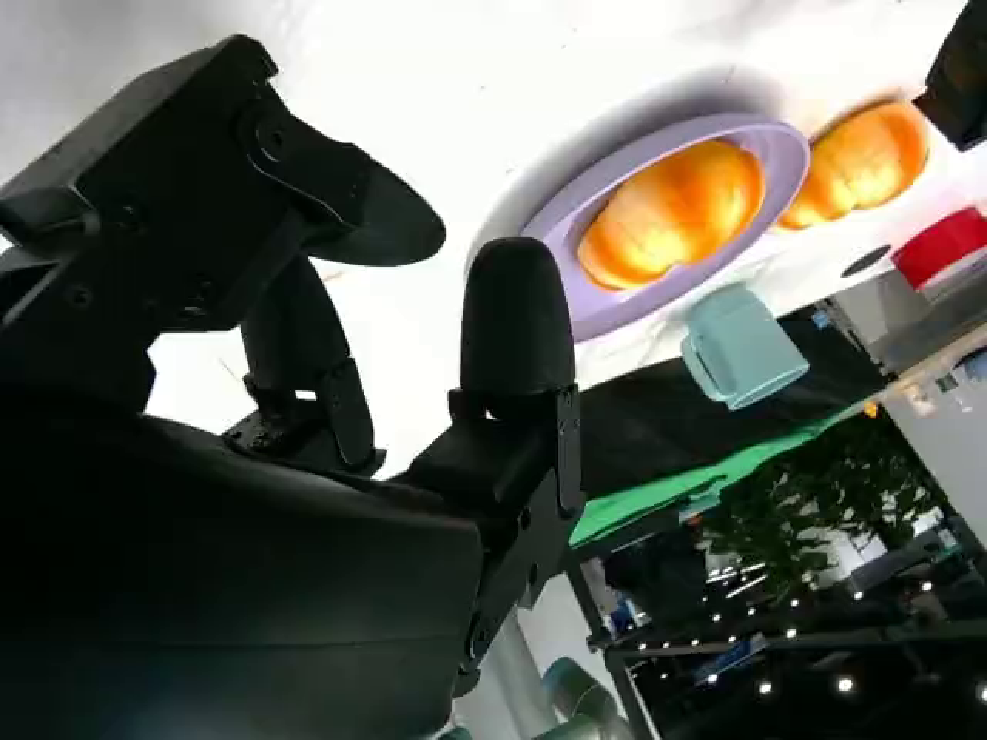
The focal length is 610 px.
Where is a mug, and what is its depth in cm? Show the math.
Location: (745, 347)
Edge pixels: (694, 381), (775, 319)
Size in pixels = sqrt((775 - 694)^2 + (381 - 319)^2) = 102 px
True size ≈ 9.0 cm
Distance from the camera = focal length * true size / size in pixels = 610 * 9.0 / 102 = 53.8 cm
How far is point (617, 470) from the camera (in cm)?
95.8
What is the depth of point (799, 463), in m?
3.771
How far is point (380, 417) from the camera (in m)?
0.454
